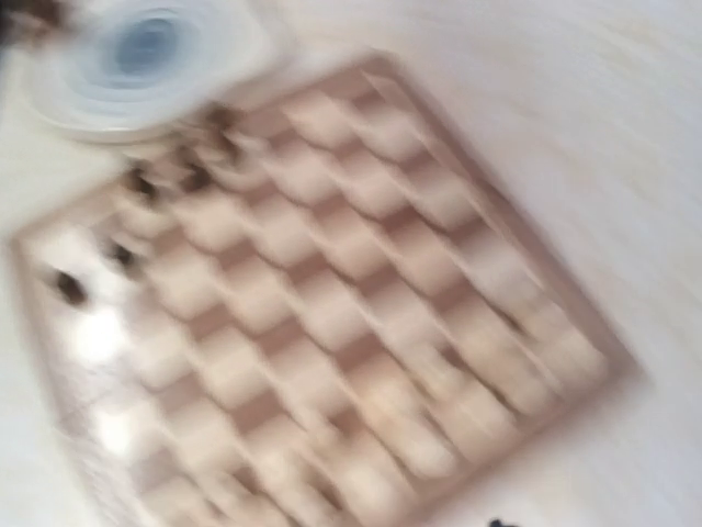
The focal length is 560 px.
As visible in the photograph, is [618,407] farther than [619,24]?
No

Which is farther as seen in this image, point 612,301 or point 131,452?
point 612,301

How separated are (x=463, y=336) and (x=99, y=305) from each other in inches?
8.10

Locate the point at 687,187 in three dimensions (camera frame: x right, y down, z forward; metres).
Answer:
(0.247, -0.055, 0.366)

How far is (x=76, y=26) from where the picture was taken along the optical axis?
1.387ft

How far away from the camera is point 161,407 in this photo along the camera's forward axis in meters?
0.282

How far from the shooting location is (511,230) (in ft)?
1.061

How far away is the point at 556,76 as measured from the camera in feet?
1.331

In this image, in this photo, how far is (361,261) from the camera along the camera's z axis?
316mm

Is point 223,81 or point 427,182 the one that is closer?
point 427,182

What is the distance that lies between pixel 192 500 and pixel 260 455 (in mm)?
41

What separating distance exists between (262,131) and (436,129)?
11.2 centimetres

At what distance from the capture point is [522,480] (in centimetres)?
29.0

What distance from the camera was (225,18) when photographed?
419 millimetres

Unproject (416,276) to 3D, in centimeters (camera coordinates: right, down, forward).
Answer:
(3.9, 0.7, 31.2)

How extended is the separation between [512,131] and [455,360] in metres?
0.182

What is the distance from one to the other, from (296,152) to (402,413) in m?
0.171

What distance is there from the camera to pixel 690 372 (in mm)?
312

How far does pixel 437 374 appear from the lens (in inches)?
11.38

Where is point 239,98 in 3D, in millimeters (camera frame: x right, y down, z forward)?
(-77, -120, 393)

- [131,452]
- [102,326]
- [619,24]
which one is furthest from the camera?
[619,24]

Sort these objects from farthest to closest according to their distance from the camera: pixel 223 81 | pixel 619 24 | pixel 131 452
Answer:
1. pixel 619 24
2. pixel 223 81
3. pixel 131 452

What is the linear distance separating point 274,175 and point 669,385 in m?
0.275
